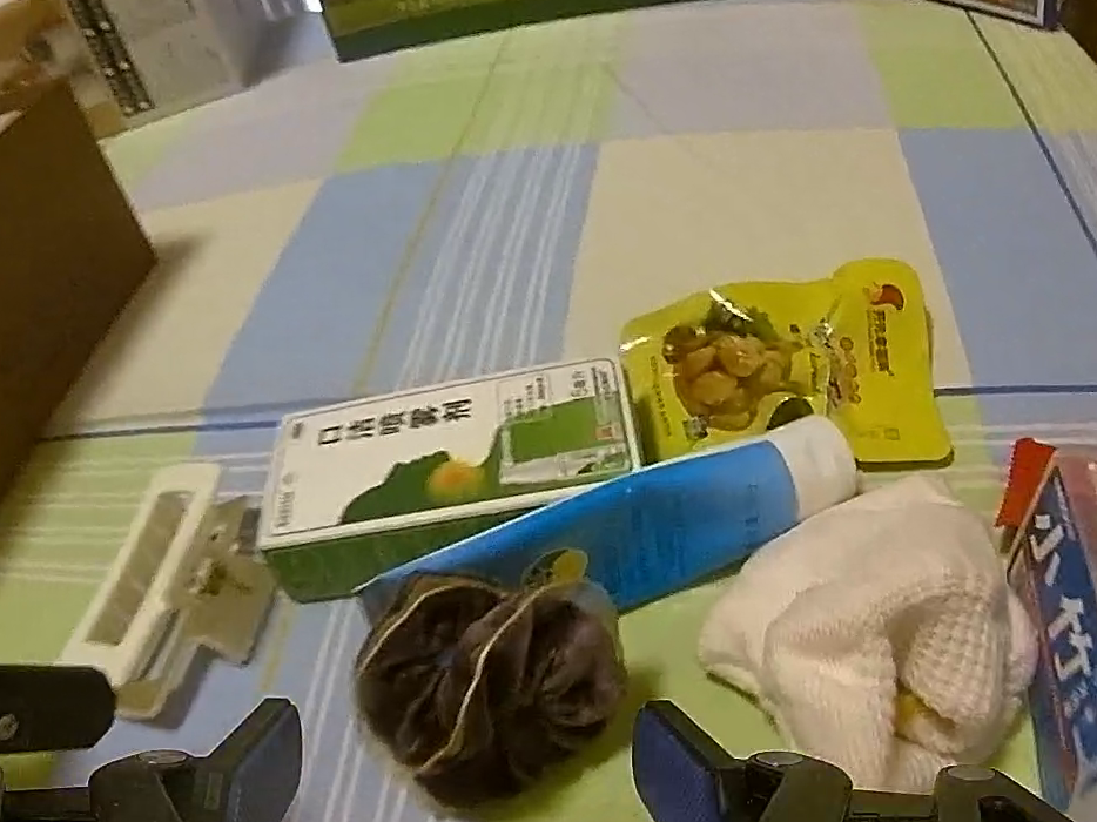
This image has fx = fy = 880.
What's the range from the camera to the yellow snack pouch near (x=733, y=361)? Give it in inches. 10.6 inches or so.
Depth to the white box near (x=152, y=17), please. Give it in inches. Roughly 19.4 inches.
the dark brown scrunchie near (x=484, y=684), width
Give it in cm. 6.4 centimeters, roughly.
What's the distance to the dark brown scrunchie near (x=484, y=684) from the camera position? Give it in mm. Close to 190 millimeters.
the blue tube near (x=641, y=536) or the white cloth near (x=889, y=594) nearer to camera The white cloth is closer to the camera.
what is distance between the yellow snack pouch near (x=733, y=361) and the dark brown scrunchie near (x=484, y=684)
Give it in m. Approximately 0.142 meters.
